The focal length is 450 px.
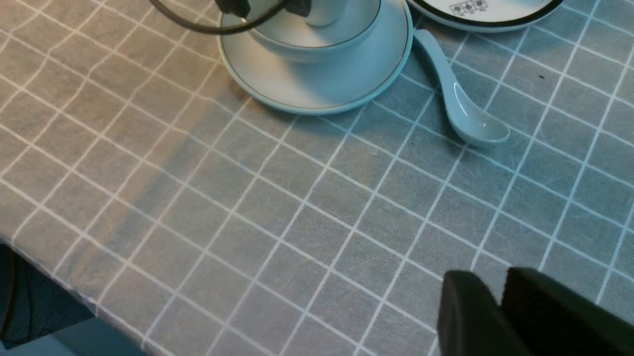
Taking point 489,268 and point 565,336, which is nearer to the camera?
point 565,336

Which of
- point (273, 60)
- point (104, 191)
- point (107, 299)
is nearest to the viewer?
point (107, 299)

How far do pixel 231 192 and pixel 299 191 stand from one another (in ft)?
0.194

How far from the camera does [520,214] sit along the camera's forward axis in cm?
38.3

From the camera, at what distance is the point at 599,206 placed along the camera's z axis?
0.385 meters

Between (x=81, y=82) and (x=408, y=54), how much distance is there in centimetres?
30.9

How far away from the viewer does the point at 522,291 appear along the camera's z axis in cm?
9.5

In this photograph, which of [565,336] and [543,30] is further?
[543,30]

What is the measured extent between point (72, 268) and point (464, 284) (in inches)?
14.15

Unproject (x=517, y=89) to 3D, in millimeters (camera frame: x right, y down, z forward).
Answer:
(181, -92, 425)

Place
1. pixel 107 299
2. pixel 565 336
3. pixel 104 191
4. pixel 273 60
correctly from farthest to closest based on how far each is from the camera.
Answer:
pixel 273 60
pixel 104 191
pixel 107 299
pixel 565 336

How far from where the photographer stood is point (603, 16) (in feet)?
1.487

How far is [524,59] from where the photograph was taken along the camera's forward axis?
0.436 meters

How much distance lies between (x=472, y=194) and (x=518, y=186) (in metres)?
0.041

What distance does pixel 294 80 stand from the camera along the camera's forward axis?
412 mm

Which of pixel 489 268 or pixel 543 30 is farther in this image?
pixel 543 30

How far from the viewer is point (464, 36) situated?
44.5 centimetres

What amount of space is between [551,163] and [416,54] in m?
0.160

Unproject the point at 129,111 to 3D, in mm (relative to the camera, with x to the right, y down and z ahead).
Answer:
(-181, -69, 417)

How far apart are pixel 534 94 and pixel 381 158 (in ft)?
0.523

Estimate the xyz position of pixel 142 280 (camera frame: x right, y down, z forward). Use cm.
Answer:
(-14.8, 7.6, 36.4)

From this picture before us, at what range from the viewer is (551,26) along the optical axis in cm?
44.9

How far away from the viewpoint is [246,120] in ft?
1.356
